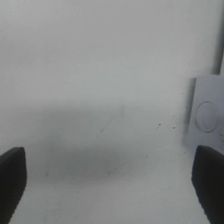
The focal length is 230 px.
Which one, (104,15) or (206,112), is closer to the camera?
(104,15)

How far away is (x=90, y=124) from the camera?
0.924 ft

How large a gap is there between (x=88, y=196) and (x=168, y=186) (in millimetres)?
116

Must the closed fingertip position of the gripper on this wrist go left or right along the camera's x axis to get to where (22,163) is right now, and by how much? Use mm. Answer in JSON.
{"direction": "left", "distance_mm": 42}

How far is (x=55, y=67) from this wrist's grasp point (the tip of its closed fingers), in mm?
164

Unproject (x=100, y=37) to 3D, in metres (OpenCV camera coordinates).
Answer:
(-0.013, -0.084, 0.260)

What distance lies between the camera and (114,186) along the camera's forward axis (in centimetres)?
31.3

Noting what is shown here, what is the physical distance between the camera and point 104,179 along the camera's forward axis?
12.02 inches

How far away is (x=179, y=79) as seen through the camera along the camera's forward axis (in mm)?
304

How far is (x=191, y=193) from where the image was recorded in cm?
35.8

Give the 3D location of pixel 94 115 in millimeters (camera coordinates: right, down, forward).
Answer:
(-21, 4, 281)

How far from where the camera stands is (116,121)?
0.955 feet

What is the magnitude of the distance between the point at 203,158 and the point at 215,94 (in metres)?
0.183

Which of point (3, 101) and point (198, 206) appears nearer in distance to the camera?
point (3, 101)

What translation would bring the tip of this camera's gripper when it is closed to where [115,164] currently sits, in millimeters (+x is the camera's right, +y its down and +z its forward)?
(5, 41, 183)

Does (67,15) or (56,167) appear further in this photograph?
(56,167)

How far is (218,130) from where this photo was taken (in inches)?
10.53

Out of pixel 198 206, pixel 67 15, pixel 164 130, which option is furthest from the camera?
pixel 198 206

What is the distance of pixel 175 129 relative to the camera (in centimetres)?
32.1

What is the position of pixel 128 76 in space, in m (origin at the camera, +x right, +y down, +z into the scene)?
(0.020, -0.043, 0.282)

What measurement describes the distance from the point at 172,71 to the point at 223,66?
6.0cm

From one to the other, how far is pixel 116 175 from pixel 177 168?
0.298 feet

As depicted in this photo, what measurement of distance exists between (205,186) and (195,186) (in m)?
0.011

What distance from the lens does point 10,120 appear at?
254 mm

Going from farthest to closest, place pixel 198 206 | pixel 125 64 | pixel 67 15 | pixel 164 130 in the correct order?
pixel 198 206 > pixel 164 130 > pixel 125 64 > pixel 67 15

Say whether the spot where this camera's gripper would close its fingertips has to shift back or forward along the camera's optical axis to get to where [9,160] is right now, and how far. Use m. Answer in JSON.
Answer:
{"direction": "back", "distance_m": 0.021}

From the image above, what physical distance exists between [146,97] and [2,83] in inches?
6.56
